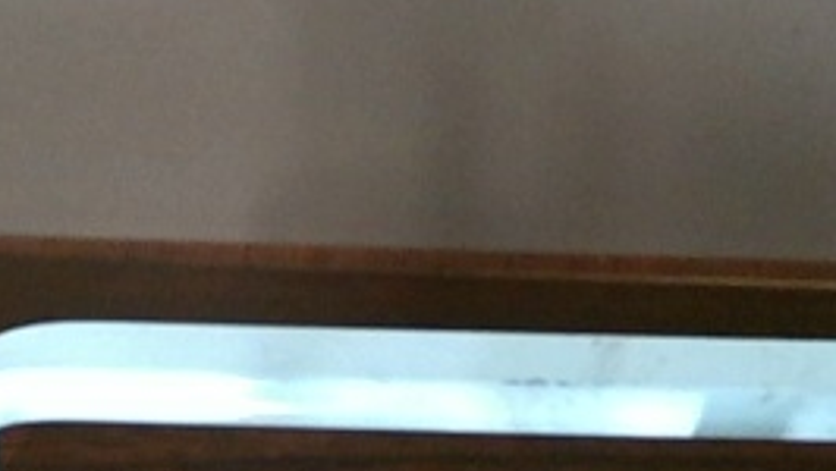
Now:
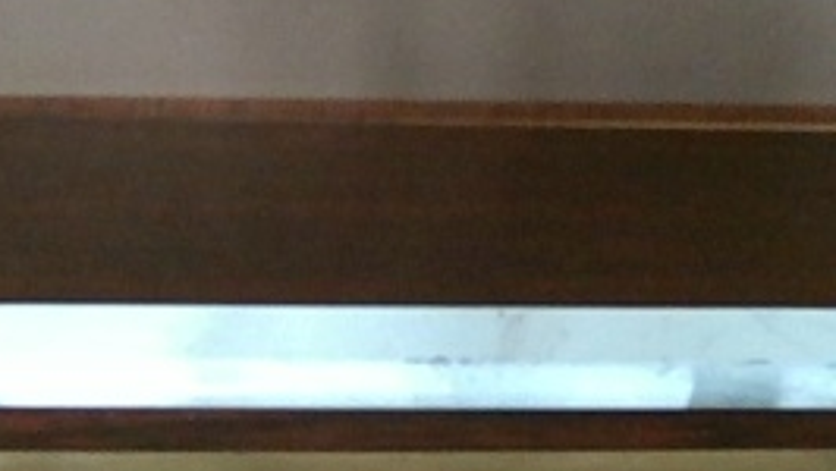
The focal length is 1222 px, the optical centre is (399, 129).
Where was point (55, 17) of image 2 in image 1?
[149, 164]
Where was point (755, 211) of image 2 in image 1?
hidden
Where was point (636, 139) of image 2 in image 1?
[707, 294]
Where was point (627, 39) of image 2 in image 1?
[697, 194]
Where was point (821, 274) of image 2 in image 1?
out of view
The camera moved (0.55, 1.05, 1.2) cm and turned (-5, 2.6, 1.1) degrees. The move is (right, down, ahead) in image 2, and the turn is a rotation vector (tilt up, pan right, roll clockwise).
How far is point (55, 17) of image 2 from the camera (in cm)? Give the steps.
Match in image 1: (149, 164)
Lens distortion: small
Corrected for the turn = (149, 164) rotated by (5, -2.6, -1.1) degrees = (90, 62)
Shift in y = 62 − 17 = 45 px
Pixels from centre = 62 − 129 = -67 px
Depth = (focal length × move down − pixels from centre × move ahead) ÷ shift = (1222 × 1.05 − (-67) × 1.2) ÷ 45 = (1283.1 − (-80.4)) ÷ 45 = 1363.5 ÷ 45 = 30.3 cm
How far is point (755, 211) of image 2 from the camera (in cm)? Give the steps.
Match in image 1: hidden, so can't triangulate
Estimated depth ≈ 26.2 cm
